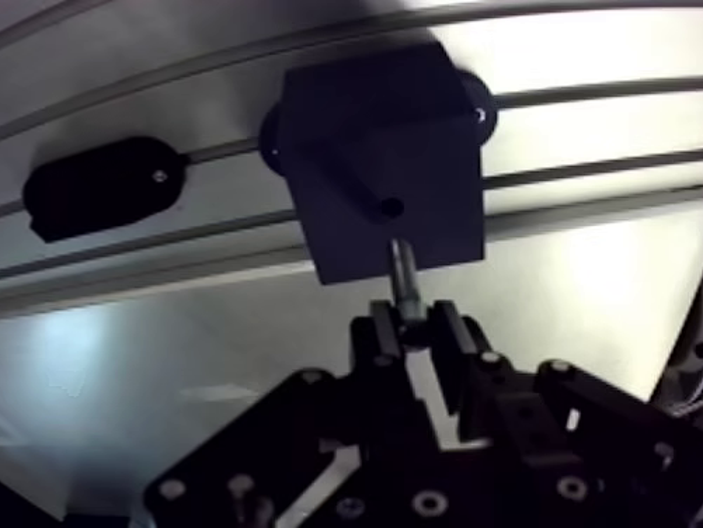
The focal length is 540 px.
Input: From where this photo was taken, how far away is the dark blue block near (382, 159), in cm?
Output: 19.7 cm
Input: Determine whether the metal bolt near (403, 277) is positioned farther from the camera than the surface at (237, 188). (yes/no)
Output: No
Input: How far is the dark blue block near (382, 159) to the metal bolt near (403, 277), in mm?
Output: 45 mm
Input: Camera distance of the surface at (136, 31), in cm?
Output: 22.0 cm
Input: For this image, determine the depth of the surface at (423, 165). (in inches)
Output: 7.8 in
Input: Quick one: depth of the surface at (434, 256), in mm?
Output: 232 mm
